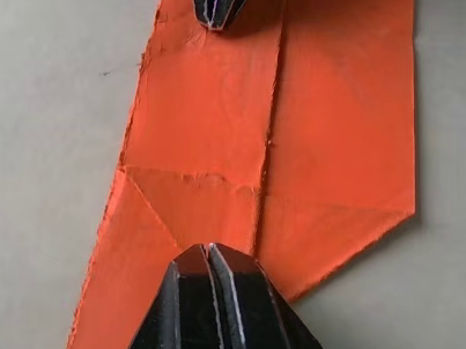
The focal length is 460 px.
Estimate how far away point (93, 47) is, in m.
0.137
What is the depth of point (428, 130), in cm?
11.3
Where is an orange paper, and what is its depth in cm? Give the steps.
Location: (268, 143)
Opposite edges: (110, 194), (349, 257)
Size in pixels = sqrt((349 - 110)^2 + (257 - 194)^2) = 247 px
True size: about 5.9 cm
Distance from the camera = focal length * true size / size in pixels = 460 * 5.9 / 247 = 11.0 cm
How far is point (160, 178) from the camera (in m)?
0.115
